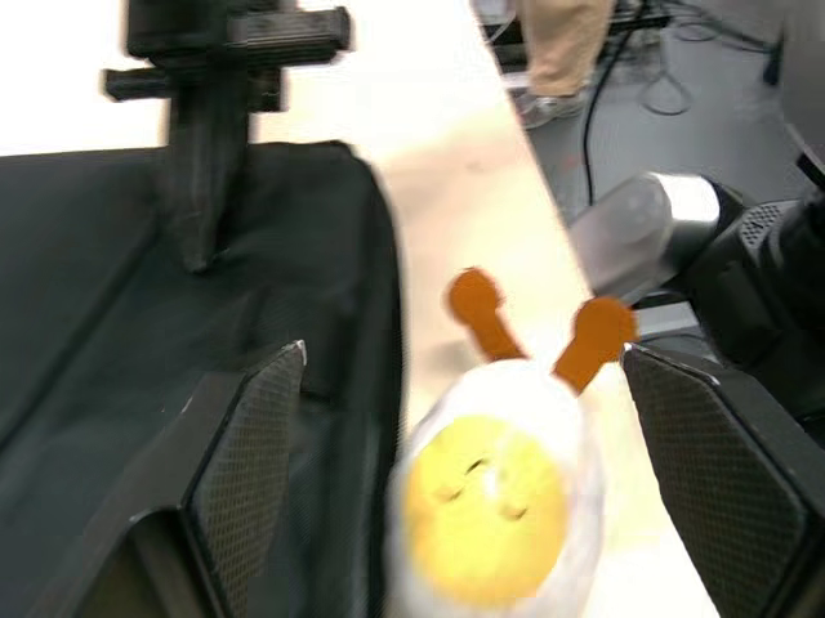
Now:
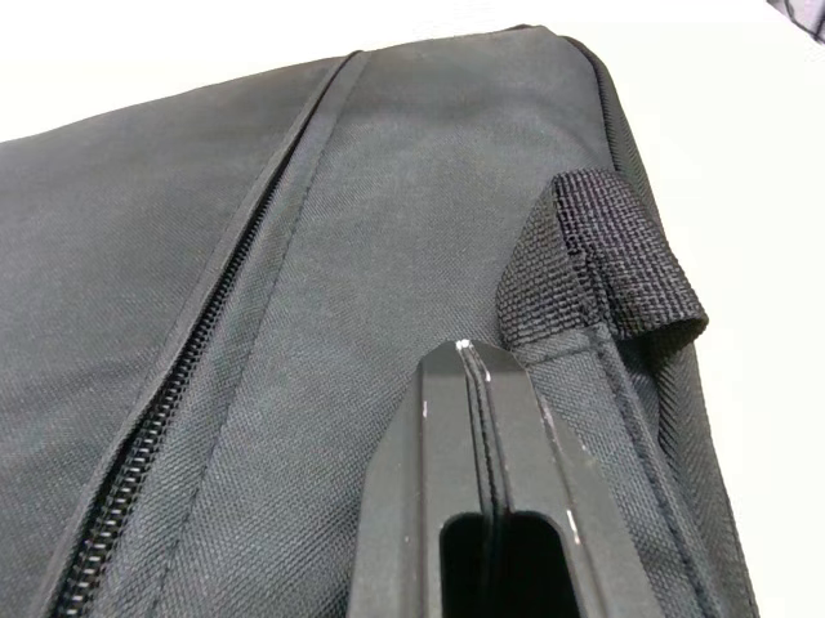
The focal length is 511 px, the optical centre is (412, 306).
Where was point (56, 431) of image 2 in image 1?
out of view
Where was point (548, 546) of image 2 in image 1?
on the gripper
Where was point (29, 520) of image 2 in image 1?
out of view
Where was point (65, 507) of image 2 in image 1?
out of view
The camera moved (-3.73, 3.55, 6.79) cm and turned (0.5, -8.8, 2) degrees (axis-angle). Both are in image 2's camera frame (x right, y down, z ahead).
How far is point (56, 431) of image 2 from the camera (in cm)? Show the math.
Match in image 1: out of view, so can't triangulate
Depth by eye ~ 10.1 cm
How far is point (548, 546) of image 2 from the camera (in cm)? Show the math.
Match in image 1: it moves with the camera, so can't triangulate
Depth by eye ~ 5.8 cm
